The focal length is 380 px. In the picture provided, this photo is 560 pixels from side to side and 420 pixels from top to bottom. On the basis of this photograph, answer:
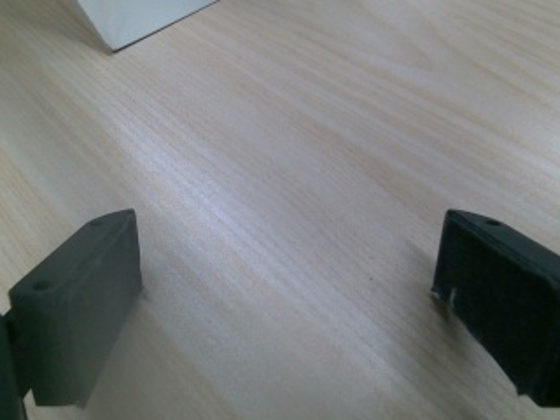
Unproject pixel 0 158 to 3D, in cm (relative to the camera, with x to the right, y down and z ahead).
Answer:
(-9.2, -1.7, 11.8)

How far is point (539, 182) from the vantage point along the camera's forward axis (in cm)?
12.4

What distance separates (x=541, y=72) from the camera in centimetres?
14.9

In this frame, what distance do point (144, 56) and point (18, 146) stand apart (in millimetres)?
56

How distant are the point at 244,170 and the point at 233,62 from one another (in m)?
0.050

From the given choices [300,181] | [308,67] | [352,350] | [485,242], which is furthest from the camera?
[308,67]

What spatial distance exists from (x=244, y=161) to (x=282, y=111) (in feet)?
0.083

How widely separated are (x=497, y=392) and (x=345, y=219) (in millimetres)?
56

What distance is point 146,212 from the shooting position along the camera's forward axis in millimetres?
112

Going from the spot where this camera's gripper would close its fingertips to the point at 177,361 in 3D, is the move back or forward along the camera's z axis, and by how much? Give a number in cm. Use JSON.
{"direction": "back", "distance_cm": 2.0}

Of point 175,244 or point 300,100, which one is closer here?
point 175,244

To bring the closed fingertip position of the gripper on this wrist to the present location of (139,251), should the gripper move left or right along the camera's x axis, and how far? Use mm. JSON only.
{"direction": "left", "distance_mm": 40}

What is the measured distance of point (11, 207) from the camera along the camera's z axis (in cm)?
11.0

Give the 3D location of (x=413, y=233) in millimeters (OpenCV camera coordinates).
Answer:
(39, 7, 113)

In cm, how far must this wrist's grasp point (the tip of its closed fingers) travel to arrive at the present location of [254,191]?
1.6

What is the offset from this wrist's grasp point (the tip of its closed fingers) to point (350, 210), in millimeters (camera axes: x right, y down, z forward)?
(20, -6, 3)

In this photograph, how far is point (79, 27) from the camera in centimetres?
15.1

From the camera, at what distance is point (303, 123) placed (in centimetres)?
13.1

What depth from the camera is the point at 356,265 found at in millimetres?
108

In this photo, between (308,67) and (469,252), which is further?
(308,67)

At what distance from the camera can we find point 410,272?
10.7 cm

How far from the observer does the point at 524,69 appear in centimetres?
14.9

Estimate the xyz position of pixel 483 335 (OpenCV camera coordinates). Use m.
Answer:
(0.040, 0.025, 0.077)

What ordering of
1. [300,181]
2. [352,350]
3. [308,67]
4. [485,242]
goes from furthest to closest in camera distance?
[308,67] > [300,181] > [352,350] > [485,242]

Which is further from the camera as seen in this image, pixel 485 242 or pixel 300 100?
pixel 300 100

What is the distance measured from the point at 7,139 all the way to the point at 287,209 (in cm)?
9.7

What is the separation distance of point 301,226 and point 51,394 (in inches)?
2.88
